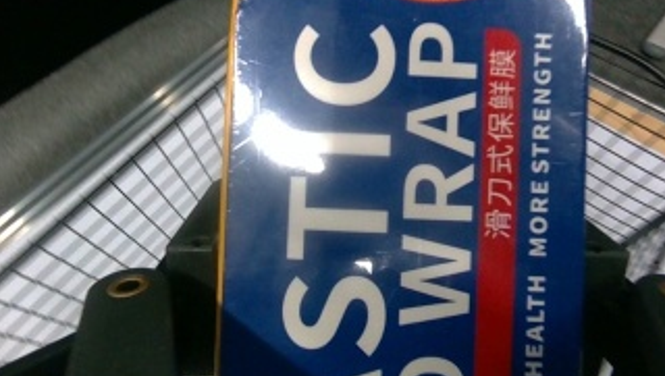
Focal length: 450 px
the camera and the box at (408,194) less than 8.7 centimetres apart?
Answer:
Yes
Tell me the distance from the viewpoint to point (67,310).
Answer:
Its depth is about 32.7 centimetres.
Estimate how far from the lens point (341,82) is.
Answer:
Around 5.7 centimetres.
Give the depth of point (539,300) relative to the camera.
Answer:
Maybe 5.8 centimetres.
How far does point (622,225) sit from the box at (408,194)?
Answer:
Straight line: 34.3 centimetres.
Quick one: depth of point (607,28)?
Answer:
Looks like 125.1 centimetres.
